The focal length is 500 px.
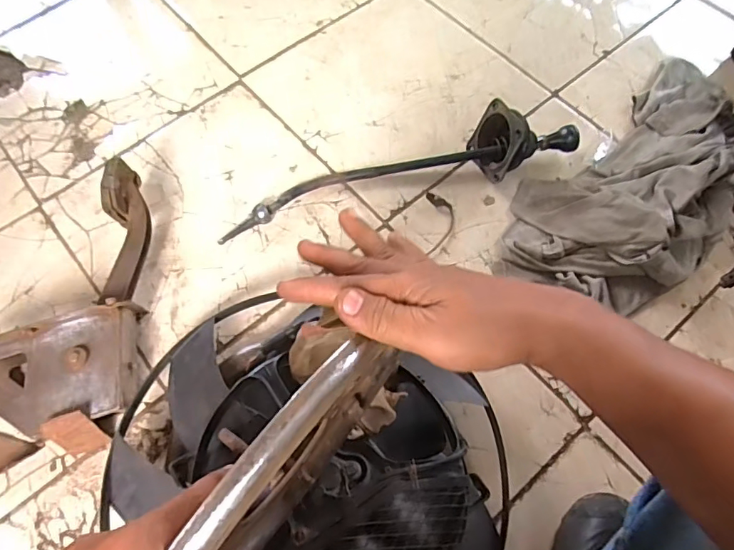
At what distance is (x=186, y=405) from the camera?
0.623m

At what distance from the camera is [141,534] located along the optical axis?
224 millimetres

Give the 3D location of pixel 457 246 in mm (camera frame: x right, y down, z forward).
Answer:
(139, -43, 772)

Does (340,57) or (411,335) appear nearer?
(411,335)

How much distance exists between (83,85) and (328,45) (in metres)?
0.438

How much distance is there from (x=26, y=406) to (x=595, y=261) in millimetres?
785

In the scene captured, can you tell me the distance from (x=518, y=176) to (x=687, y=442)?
2.082 ft

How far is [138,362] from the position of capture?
697 millimetres

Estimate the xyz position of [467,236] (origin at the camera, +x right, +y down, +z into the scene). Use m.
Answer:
(0.157, -0.061, 0.780)

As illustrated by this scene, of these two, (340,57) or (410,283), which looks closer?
(410,283)

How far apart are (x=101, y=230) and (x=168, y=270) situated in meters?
0.140

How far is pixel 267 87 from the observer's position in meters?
0.877

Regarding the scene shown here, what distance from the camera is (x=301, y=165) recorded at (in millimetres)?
824

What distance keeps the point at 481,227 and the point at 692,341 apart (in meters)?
0.336

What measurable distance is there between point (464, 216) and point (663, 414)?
57.5 centimetres

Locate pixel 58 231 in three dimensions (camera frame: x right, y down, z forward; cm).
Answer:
(-48.4, -6.9, 78.4)

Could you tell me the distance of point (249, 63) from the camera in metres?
0.896

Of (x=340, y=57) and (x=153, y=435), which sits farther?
(x=340, y=57)

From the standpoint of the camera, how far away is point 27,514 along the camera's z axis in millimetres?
629

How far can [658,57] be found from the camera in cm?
87.7

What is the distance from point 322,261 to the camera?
1.101 ft

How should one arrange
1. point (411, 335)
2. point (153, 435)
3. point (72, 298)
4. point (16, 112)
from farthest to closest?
1. point (16, 112)
2. point (72, 298)
3. point (153, 435)
4. point (411, 335)

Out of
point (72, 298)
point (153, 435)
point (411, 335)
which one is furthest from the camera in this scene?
point (72, 298)
